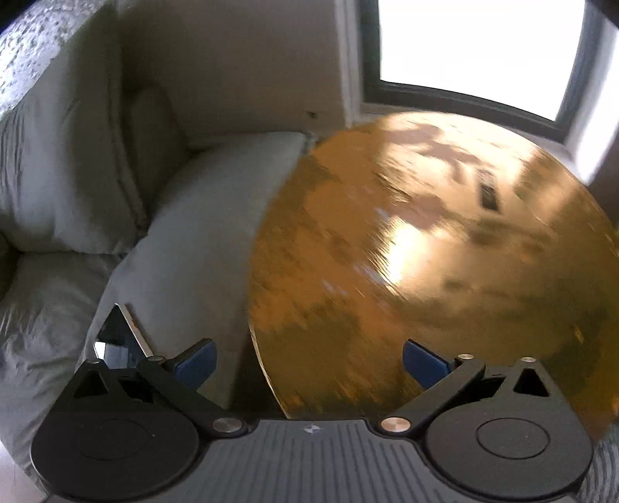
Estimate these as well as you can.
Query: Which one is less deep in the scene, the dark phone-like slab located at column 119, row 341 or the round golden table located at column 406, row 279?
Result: The round golden table
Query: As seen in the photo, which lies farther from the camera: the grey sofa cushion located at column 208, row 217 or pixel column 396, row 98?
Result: Pixel column 396, row 98
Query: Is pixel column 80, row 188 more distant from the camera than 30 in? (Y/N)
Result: N
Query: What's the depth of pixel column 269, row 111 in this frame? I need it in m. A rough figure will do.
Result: 0.46 m
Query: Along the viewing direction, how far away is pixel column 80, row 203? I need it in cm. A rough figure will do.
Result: 35 cm
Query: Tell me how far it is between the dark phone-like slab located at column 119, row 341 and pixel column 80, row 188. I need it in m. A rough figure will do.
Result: 0.27 m
